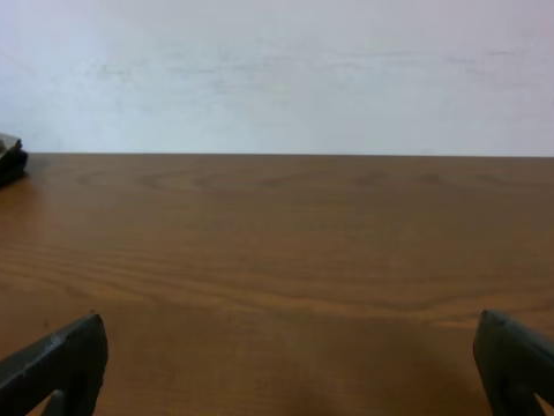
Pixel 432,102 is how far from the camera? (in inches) around 20.8 inches
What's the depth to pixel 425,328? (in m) around 0.300 metres
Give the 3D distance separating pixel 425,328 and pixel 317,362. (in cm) around 9.3 centimetres
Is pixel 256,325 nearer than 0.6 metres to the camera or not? yes
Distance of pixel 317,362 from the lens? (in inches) around 11.1 inches
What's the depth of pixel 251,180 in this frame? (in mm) around 545 millimetres
